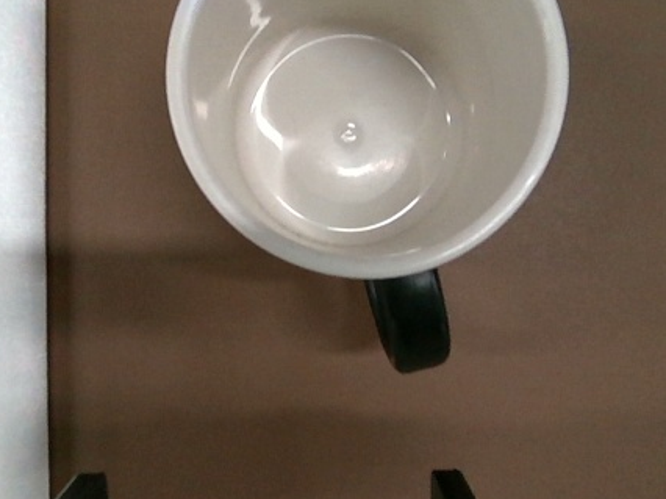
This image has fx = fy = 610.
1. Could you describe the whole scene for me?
A mug with a glossy off-white inside and a dark handle sits on a plain brown surface, with its top rim cut off by the edge of the photo. A light grey strip runs down the left side, and soft shadows fall across the surface. Two dark tips, likely the gripper's fingers, poke in at the bottom.
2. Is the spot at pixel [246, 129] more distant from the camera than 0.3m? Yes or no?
no
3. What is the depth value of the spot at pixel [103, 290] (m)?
0.230m
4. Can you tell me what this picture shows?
It shows a mug with a pale interior and a black handle on a brown surface, seen from above.
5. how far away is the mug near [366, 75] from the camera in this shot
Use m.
0.225m
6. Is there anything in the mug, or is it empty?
It looks empty.
